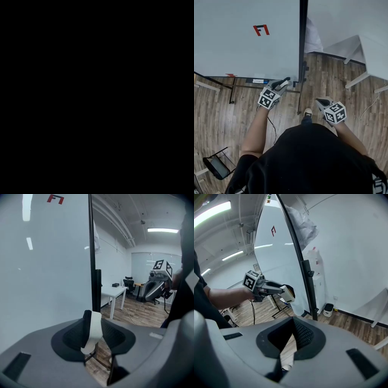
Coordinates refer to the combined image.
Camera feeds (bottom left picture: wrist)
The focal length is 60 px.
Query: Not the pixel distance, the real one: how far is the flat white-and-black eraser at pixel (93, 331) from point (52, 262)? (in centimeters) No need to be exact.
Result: They're about 17 cm apart.
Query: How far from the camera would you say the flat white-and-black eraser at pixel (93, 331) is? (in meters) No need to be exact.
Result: I'd say 0.10 m.
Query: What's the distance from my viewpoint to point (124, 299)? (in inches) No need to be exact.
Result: It's roughly 69 in from the lens.
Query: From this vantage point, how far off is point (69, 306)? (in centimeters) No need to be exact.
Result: About 15 cm.
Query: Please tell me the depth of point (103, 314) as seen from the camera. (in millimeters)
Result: Looks like 1636 mm.
